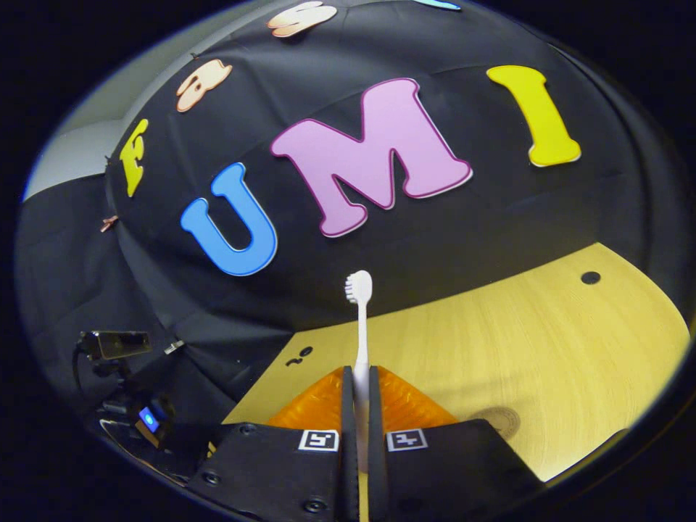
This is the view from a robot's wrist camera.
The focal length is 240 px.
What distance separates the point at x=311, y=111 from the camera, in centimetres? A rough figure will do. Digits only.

41

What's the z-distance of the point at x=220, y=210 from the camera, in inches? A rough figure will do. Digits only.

22

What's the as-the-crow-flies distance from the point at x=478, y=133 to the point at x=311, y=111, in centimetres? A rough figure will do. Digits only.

36

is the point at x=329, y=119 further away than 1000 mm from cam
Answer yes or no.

No

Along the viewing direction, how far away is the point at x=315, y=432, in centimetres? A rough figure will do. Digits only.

6

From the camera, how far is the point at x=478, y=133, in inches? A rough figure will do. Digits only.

14

